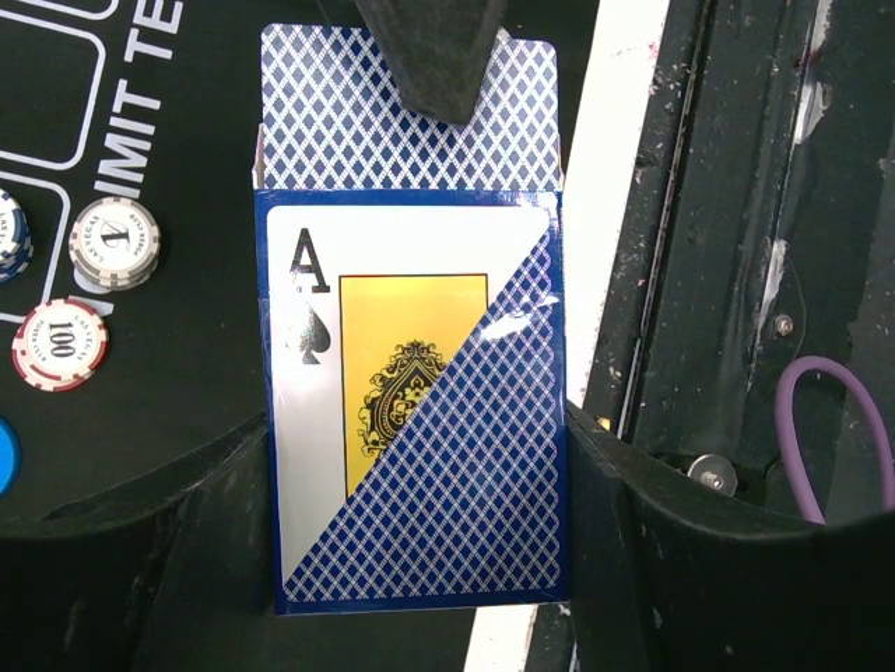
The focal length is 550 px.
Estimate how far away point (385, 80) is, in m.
0.114
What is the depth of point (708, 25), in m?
0.321
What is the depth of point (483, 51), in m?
0.102
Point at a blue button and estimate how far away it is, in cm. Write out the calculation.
Location: (7, 440)
Edge pixels: (9, 427), (9, 487)
Apparent size = 487 - 427 = 60 px
True size: about 2.9 cm
Depth = focal length * true size / apparent size = 550 * 2.9 / 60 = 26.6 cm
